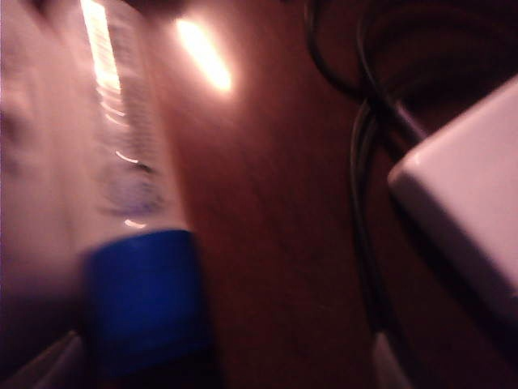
In the direction the gripper is pointing, how far off is the blue-capped pale liquid glue bottle at (122, 244)?
Ignoring sideways offset, the blue-capped pale liquid glue bottle at (122, 244) is ahead of the fingertips along the approach axis by 3.3 cm.
Which way is the blue-capped pale liquid glue bottle at (122, 244) from the fingertips, left or right, and how far?
The side offset from the fingertips to the blue-capped pale liquid glue bottle at (122, 244) works out to 3.9 cm to the left.
